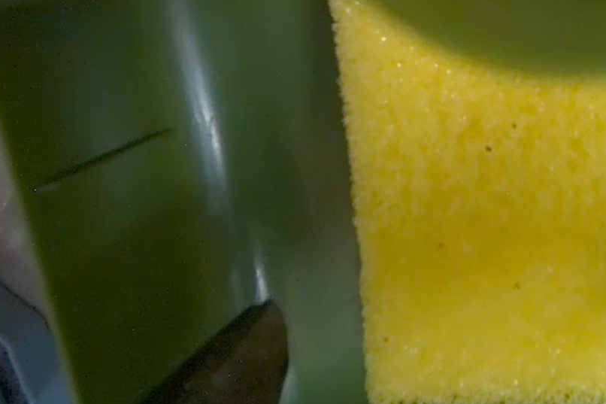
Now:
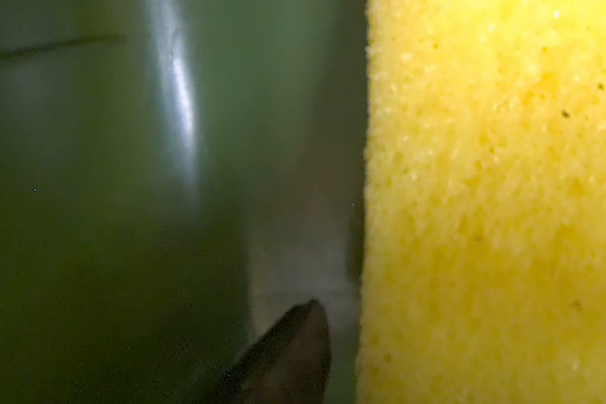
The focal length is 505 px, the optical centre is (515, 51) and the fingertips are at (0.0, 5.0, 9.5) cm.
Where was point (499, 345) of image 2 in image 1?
[465, 321]
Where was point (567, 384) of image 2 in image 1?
[519, 344]
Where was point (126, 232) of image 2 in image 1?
[194, 268]
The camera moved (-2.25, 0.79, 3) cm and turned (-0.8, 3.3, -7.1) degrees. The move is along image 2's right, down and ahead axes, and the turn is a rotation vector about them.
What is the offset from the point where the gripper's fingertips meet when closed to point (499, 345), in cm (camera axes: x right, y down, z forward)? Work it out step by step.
In image 1: (465, 321)
Lens distortion: small
Corrected for the turn = (465, 321) rotated by (0.8, -3.3, 7.1) degrees = (403, 304)
Shift in x = 403 - 499 = -96 px
Pixels from centre = 403 - 515 = -112 px
Depth = (focal length · move right - pixels from centre · move ahead) / shift = (505 · (-2.25) - (-112) · 3) / (-96) = (-1136.25 - (-336)) / (-96) = -800.25 / (-96) = 8.3 cm
Right of the camera ≈ -0.3 cm
Down from the camera ≈ 4.6 cm
Offset = (right, down, depth) - fingertips = (-0.3, 4.6, 8.3) - (0.0, 5.0, 9.5) = (-0.3, -0.4, -1.2) cm
Would the fingertips close on that exact spot? yes
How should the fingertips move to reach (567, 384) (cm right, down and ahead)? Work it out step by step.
In image 1: (519, 344)
Lens distortion: small
Corrected for the turn = (519, 344) rotated by (0.8, -3.3, 7.1) degrees = (454, 332)
Shift in x = 454 - 567 = -113 px
Pixels from centre = 454 - 515 = -61 px
Depth = (focal length · move right - pixels from centre · move ahead) / shift = (505 · (-2.25) - (-61) · 3) / (-113) = (-1136.25 - (-183)) / (-113) = -953.25 / (-113) = 8.4 cm
Right of the camera ≈ 0.9 cm
Down from the camera ≈ 5.2 cm
Offset = (right, down, depth) - fingertips = (0.9, 5.2, 8.4) - (0.0, 5.0, 9.5) = (0.9, 0.2, -1.1) cm
Would the fingertips close on that exact spot? yes
